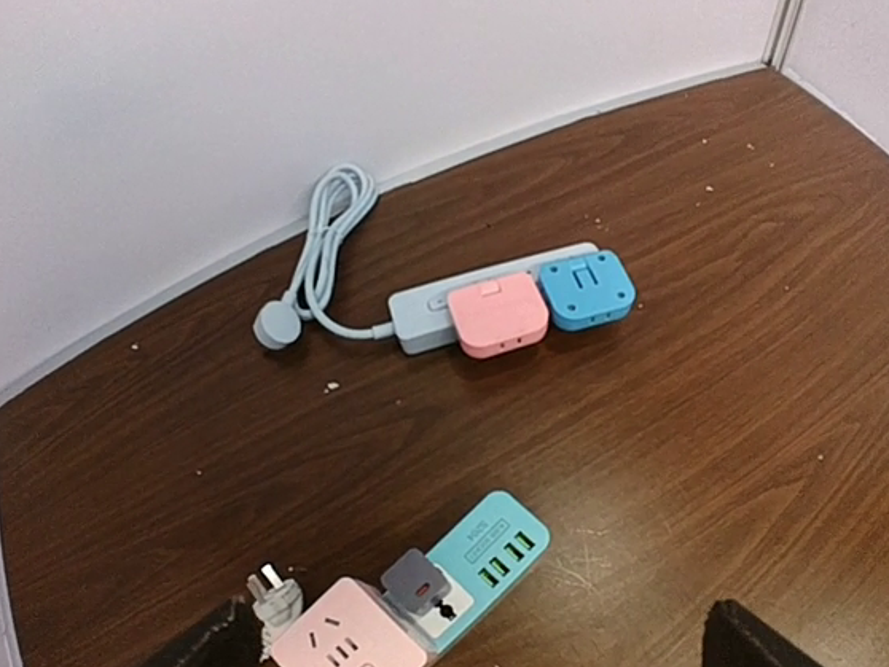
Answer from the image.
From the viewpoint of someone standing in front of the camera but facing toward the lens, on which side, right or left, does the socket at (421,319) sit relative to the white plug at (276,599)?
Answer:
Left.
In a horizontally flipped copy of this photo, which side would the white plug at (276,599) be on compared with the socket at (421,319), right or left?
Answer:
Right.
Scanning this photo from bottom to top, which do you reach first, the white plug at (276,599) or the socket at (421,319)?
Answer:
The white plug.
